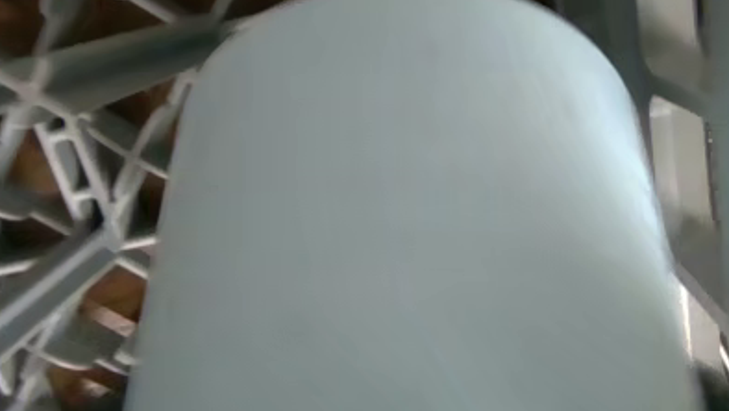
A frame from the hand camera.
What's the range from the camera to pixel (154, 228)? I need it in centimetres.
approximately 19.7 cm
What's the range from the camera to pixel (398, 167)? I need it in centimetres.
approximately 7.3 cm
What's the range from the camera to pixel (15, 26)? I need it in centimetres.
approximately 18.0 cm
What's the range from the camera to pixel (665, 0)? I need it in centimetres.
approximately 10.7 cm
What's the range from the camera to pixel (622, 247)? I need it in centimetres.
approximately 7.7 cm
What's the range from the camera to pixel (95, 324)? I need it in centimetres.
approximately 21.4 cm
